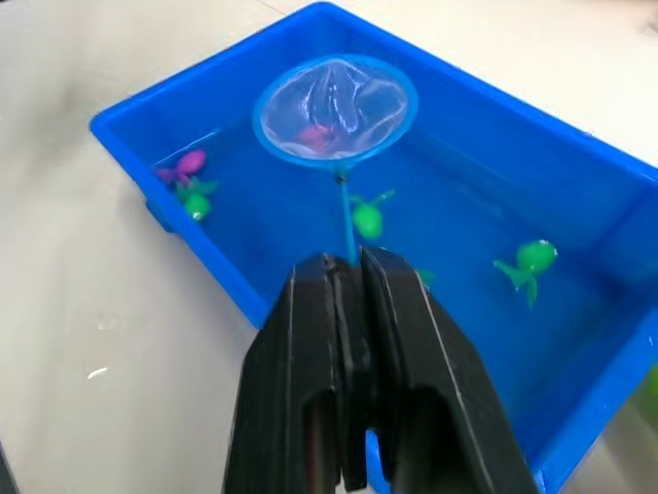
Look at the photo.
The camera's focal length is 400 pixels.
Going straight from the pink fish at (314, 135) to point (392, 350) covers 0.142 m.
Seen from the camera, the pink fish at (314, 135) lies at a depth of 0.187 m.
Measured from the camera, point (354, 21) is 0.279 m away.
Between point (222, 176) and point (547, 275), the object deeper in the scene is point (222, 176).
